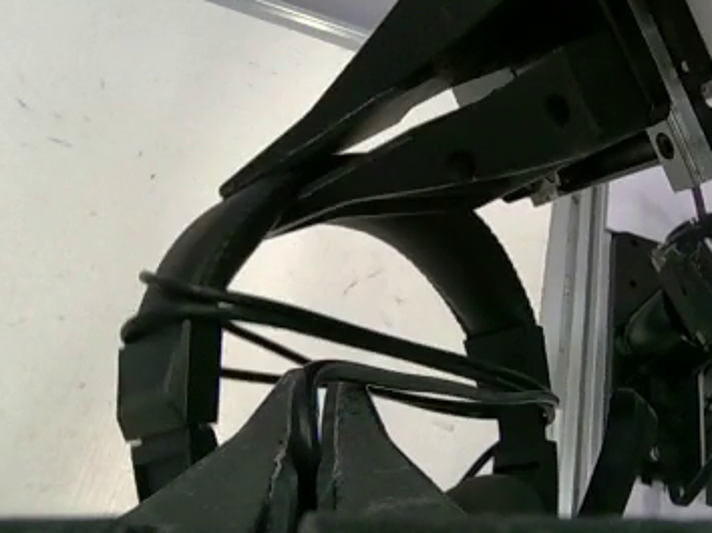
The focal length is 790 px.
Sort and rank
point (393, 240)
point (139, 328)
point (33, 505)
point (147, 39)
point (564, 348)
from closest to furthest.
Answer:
point (139, 328) → point (393, 240) → point (33, 505) → point (564, 348) → point (147, 39)

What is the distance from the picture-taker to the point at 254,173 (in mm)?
221

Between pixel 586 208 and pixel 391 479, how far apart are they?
24.25 inches

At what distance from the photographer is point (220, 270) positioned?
19.1 centimetres

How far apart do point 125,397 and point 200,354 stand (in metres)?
0.022

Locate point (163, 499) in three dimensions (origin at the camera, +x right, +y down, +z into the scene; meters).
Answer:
(-0.021, 0.026, 0.087)

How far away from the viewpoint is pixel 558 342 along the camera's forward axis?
1.930 feet

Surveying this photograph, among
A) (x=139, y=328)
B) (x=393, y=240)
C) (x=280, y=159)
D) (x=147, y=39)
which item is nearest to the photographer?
(x=139, y=328)

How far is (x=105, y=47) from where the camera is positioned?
62.4 cm

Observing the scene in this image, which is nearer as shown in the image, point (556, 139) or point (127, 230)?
point (556, 139)

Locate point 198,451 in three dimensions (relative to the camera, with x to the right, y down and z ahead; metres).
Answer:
(-0.036, 0.042, 0.178)

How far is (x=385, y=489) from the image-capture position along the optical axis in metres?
0.088

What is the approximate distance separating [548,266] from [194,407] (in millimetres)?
478

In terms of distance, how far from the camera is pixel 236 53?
0.654 m

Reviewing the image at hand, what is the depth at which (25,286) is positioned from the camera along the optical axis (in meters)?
0.502

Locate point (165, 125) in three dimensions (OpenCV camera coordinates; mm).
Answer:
(-143, -105, 597)

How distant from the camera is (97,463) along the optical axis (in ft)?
1.493

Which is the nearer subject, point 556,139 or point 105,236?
point 556,139

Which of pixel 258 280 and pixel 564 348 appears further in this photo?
pixel 564 348

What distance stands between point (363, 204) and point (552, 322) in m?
0.403

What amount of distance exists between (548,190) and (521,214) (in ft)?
1.351

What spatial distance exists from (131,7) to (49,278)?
0.864 ft

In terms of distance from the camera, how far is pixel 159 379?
0.596 ft
